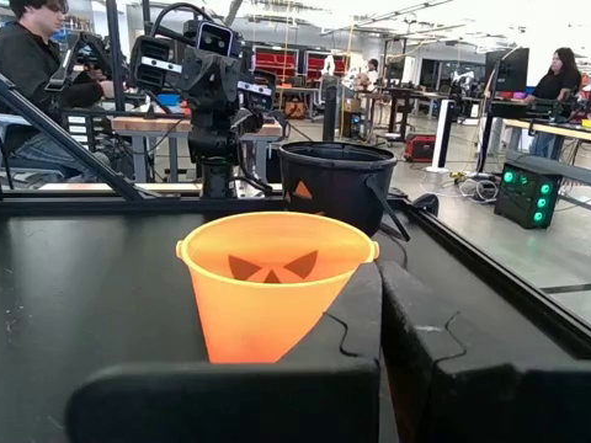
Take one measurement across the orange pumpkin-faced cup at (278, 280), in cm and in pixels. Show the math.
Real size: about 13.7 cm
Opposite edges: (197, 306), (378, 249)
Size in pixels = sqrt((378 - 197)^2 + (306 - 249)^2) = 190 px
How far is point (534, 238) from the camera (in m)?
3.119
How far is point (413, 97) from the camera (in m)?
5.103
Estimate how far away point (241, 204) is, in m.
0.721
